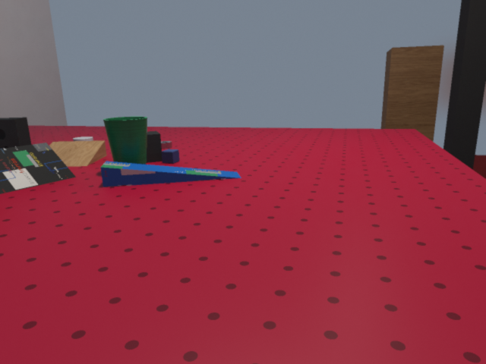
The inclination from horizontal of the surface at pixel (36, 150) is 32 degrees.
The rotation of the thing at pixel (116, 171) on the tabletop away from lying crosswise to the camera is 10 degrees.
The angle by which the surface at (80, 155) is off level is 18 degrees.
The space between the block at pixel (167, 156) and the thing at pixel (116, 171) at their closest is 9.1 centimeters.
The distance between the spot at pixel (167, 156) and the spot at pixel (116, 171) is 15.4 centimeters.
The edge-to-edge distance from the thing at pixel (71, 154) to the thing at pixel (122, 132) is 8.9 centimeters.
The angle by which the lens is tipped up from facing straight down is 75 degrees.
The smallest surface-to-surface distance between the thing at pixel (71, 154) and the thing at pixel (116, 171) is 13.0 centimeters.
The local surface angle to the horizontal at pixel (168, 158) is 90 degrees.
